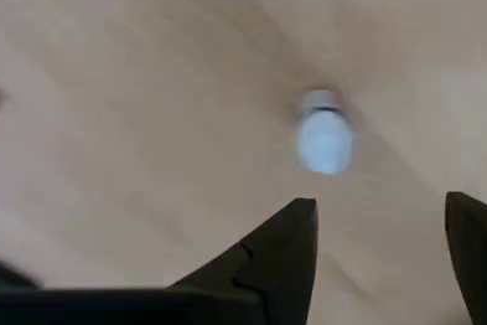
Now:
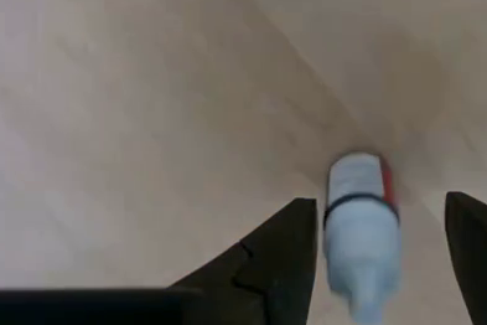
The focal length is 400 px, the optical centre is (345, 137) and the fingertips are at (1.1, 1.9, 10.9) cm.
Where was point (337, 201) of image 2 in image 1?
[309, 114]
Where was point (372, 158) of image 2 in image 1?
[333, 93]
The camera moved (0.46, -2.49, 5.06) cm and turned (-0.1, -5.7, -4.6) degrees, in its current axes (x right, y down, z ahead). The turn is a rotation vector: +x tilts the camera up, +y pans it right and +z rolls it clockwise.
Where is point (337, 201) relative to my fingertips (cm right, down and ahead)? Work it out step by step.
In image 1: (309, 114)
Lens distortion: small
Corrected for the turn = (309, 114) rotated by (0.1, 5.7, 4.6) degrees = (351, 112)
Disparity in y = 112 − 201 = -89 px
Pixels from centre = 112 − 137 = -25 px
Depth = (focal length × move down − pixels from centre × move ahead) / disparity = (400 × (-2.49) − (-25) × 5.06) / (-89) = (-996 − (-126.5)) / (-89) = -869.5 / (-89) = 9.8 cm
Right of the camera = (x − centre x) × depth / focal length = (337 − 345) × 9.8 / 400 = -0.2 cm
Down from the camera = (y − centre y) × depth / focal length = (201 − 137) × 9.8 / 400 = 1.6 cm
From the fingertips = (right, down, depth) − fingertips = (-0.2, 1.6, 9.8) − (1.1, 1.9, 10.9) = (-1.3, -0.3, -1.1) cm
If I closed now, would that point be between the fingertips? yes
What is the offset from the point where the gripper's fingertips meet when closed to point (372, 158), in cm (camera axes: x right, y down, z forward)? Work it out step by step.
In image 1: (333, 93)
Lens distortion: small
Corrected for the turn = (333, 93) rotated by (0.1, 5.7, 4.6) degrees = (376, 93)
Disparity in y = 93 − 158 = -65 px
Pixels from centre = 93 − 137 = -44 px
Depth = (focal length × move down − pixels from centre × move ahead) / disparity = (400 × (-2.49) − (-44) × 5.06) / (-65) = (-996 − (-222.64)) / (-65) = -773.36 / (-65) = 11.9 cm
Right of the camera = (x − centre x) × depth / focal length = (372 − 345) × 11.9 / 400 = 0.8 cm
Down from the camera = (y − centre y) × depth / focal length = (158 − 137) × 11.9 / 400 = 0.6 cm
From the fingertips = (right, down, depth) − fingertips = (0.8, 0.6, 11.9) − (1.1, 1.9, 10.9) = (-0.3, -1.3, 1.0) cm
If I closed now, would that point be between the fingertips? maybe
